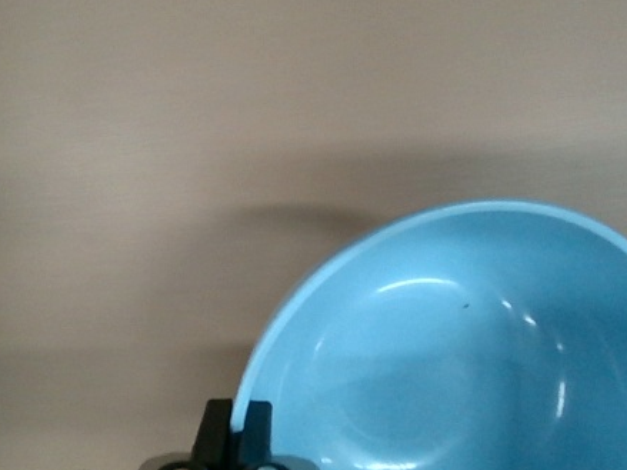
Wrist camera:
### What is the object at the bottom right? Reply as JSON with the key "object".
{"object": "blue bowl"}

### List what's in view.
A blue bowl, a black gripper and a plain beige-grey surface are in view.

### Please give distance of the blue bowl located at (496, 383) from the spot at pixel (499, 227). Measure in cm. Return JSON.
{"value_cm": 5.8}

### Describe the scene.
A shiny blue bowl sits at the lower right, partly cut off by the edge of the picture. Black gripper fingers at the bottom are at its rim. The rest of the view is a plain beige-grey surface with soft shadows.

